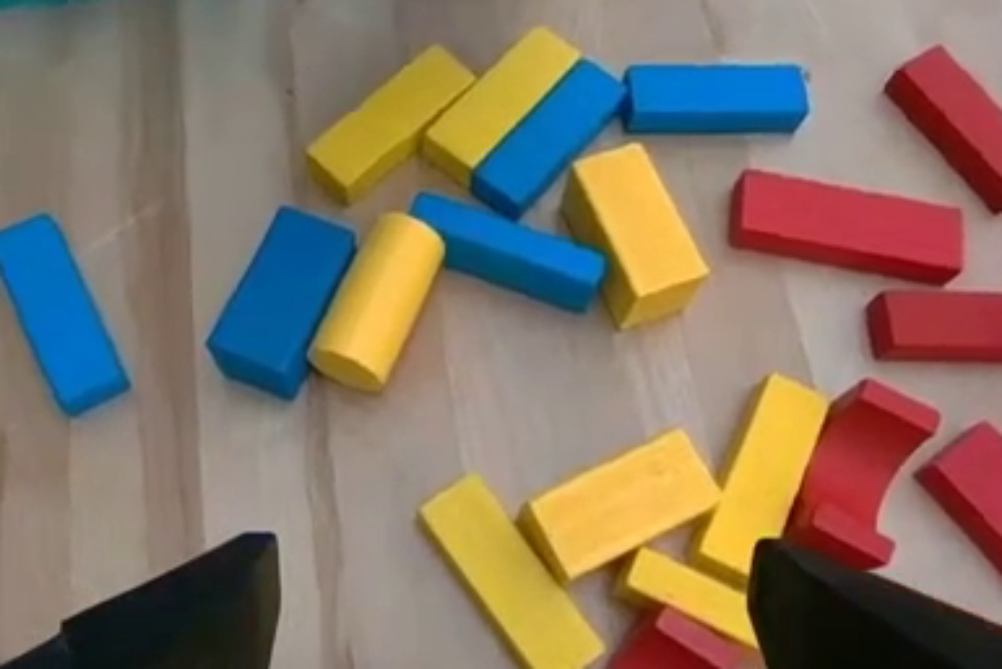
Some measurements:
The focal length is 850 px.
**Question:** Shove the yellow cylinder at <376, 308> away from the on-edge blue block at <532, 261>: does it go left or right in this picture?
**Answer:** left

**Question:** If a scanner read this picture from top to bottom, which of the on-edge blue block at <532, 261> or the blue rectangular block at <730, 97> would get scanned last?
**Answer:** the on-edge blue block

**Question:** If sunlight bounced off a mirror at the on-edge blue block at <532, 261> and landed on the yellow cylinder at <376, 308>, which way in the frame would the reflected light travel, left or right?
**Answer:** left

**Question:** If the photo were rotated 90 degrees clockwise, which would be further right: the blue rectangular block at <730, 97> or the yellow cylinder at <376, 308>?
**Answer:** the blue rectangular block

